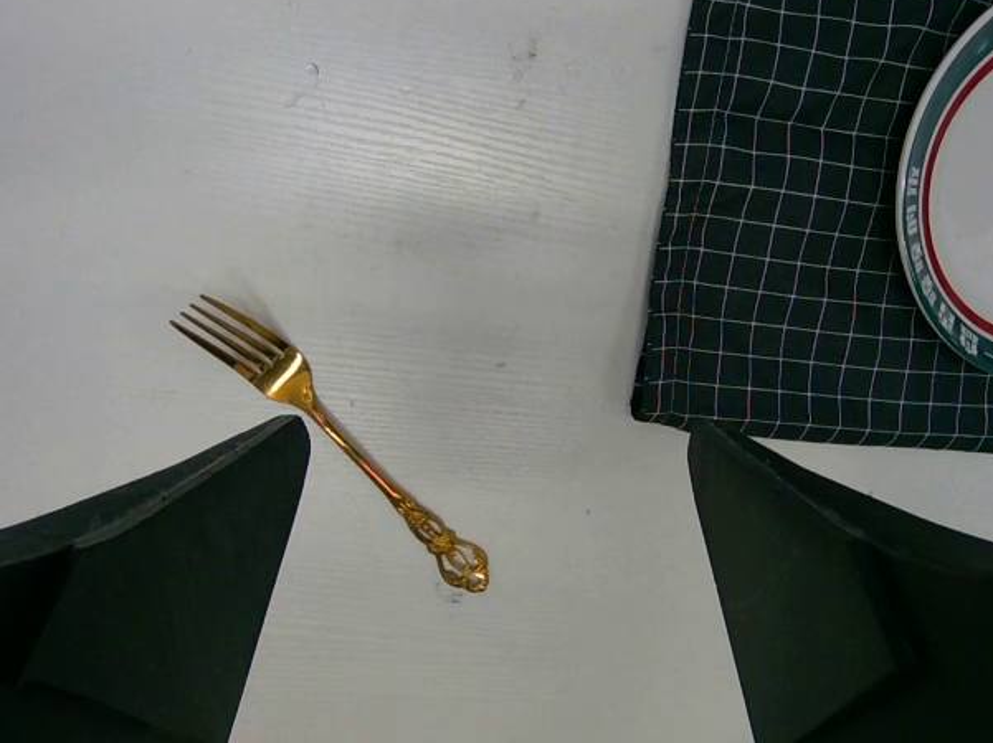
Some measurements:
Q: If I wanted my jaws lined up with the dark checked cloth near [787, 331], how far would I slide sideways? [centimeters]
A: Right 14 centimeters.
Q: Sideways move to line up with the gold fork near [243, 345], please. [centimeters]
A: Left 13 centimeters.
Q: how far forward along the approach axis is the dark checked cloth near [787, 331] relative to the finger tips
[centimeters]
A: 14 centimeters.
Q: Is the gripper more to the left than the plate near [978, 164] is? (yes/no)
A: Yes.
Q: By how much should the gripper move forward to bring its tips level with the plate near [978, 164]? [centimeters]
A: 19 centimeters.
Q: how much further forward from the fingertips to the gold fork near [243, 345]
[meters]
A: 0.11 meters.
